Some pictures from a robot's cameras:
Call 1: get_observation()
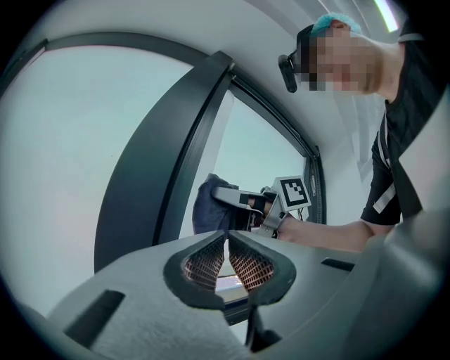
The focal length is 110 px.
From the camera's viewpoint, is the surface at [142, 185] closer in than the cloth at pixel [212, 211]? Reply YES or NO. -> YES
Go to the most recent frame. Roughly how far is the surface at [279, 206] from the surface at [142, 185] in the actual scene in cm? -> About 21.9 cm
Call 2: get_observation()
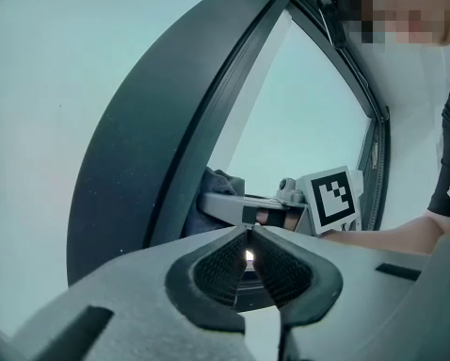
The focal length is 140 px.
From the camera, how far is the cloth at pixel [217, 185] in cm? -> About 18.9 cm
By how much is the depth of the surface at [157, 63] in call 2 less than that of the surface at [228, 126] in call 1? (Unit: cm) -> 30.6 cm
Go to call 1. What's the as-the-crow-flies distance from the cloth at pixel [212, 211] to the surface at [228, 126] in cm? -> About 36.1 cm
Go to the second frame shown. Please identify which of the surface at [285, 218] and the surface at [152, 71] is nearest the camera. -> The surface at [152, 71]
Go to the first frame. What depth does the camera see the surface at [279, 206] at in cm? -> About 17.1 cm
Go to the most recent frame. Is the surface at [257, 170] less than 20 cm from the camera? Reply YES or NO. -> NO
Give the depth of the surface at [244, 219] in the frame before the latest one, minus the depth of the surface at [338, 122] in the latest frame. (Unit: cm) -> -22.6 cm
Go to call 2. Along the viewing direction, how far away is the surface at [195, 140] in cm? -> About 15.9 cm
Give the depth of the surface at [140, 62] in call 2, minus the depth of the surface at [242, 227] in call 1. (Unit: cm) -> -12.0 cm
